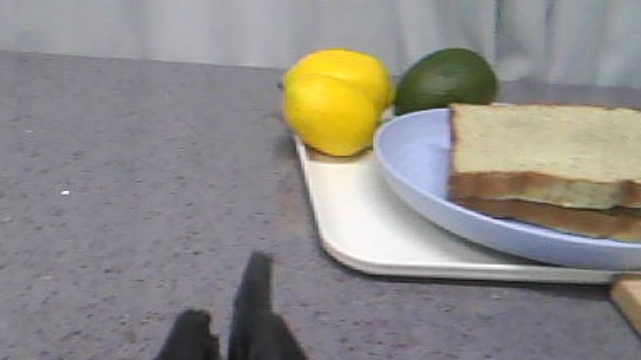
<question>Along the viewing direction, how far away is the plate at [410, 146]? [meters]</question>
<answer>0.621 meters</answer>
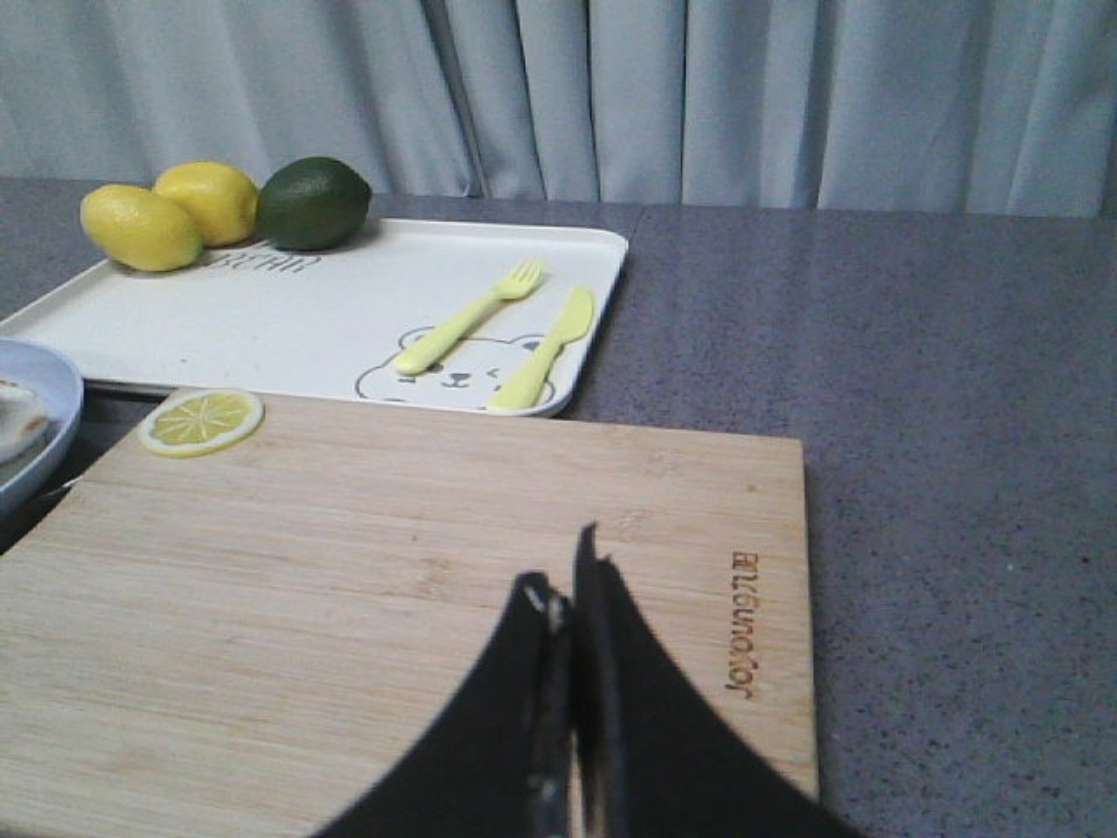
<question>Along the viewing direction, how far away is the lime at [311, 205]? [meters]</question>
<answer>0.631 meters</answer>
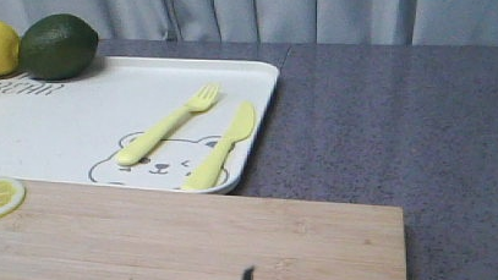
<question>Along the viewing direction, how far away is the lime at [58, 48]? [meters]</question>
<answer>0.632 meters</answer>
